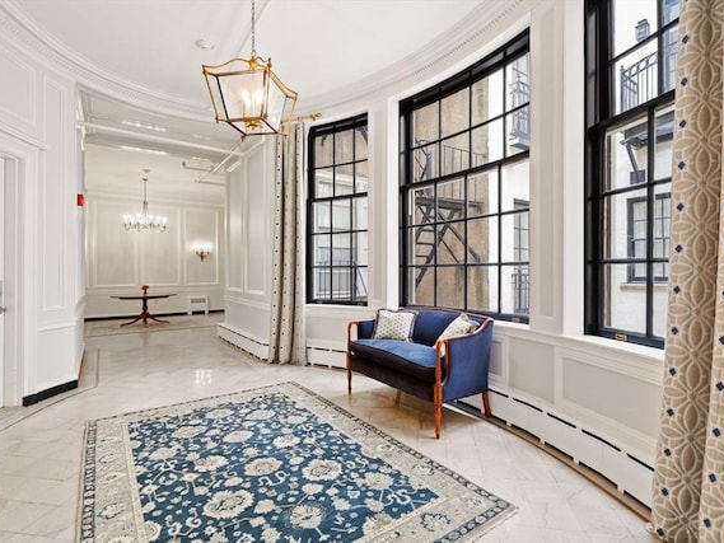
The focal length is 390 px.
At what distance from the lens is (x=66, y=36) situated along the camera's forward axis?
3.56 m

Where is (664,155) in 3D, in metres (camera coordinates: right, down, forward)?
(1.66, -0.63, 2.09)

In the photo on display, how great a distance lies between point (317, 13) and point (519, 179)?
214 cm

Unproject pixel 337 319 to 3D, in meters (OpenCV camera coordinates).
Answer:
(-0.28, 0.58, 4.68)

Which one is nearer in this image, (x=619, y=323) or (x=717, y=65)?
(x=717, y=65)

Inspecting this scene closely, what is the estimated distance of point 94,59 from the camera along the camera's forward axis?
394cm

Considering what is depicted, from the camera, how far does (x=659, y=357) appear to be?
1890 millimetres

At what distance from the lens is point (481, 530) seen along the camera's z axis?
1.77 meters

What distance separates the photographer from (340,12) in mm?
3169

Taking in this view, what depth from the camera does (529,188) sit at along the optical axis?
2.81 meters

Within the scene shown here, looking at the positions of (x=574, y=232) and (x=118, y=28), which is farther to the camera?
(x=118, y=28)

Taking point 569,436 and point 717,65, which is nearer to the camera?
point 717,65

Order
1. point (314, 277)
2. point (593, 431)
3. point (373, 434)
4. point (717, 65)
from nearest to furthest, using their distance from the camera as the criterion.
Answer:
point (717, 65) → point (593, 431) → point (373, 434) → point (314, 277)

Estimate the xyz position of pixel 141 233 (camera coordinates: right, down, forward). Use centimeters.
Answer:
(-554, -96, 1005)

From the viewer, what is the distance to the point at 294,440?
2.74 m

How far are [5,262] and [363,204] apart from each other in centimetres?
342

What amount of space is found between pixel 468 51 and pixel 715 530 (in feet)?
11.4

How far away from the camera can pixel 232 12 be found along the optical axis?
10.4ft

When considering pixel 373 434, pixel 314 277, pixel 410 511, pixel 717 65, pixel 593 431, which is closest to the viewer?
pixel 717 65

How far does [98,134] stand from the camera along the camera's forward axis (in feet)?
17.5

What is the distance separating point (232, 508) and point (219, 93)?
2396mm

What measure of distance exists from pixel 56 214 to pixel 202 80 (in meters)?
2.02

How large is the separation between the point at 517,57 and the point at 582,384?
8.44 ft
